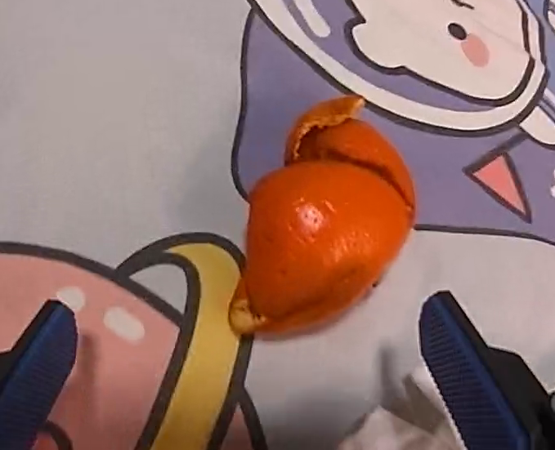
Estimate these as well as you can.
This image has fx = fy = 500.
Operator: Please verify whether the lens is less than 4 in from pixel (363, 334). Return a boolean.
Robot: false
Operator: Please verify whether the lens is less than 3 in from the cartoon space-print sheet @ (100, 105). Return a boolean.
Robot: false
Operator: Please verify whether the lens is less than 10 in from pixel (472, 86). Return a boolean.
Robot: true
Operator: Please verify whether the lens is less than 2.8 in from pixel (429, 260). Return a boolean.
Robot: false
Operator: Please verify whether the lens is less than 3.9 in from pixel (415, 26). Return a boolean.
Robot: false
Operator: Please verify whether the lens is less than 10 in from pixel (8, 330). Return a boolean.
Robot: true
